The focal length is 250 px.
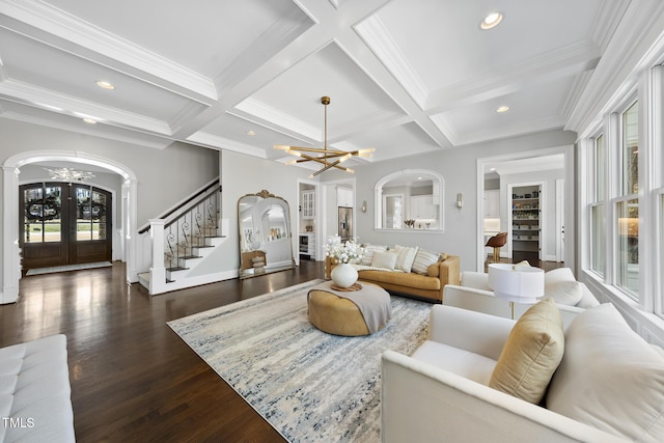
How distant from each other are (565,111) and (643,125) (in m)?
2.15

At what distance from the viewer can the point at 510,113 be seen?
3.82 m

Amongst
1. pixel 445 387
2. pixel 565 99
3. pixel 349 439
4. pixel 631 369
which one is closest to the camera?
pixel 631 369

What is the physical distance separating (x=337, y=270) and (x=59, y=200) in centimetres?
881

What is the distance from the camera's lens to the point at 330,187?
25.8ft

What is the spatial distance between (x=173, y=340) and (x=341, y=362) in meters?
1.84

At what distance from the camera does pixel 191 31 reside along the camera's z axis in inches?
87.7

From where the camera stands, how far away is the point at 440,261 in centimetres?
388

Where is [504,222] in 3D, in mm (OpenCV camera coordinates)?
(5325, 32, 7613)

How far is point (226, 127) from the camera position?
14.3ft

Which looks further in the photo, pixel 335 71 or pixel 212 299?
pixel 212 299

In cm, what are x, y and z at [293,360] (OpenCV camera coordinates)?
(-35, 126, 224)

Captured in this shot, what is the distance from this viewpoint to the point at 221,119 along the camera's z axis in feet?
13.3

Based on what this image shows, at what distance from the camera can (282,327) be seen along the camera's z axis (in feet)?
9.53

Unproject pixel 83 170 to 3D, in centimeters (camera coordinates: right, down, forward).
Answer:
(-693, -142, 689)

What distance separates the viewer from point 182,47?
242 cm

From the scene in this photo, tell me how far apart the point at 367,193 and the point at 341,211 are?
2.23 metres

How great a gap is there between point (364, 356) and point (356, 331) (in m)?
0.34

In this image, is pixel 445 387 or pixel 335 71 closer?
pixel 445 387

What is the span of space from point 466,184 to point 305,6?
14.3ft

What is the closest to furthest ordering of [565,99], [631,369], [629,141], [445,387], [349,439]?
[631,369]
[445,387]
[349,439]
[629,141]
[565,99]

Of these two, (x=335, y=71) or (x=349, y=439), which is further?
(x=335, y=71)

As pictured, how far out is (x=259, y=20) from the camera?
82.6 inches
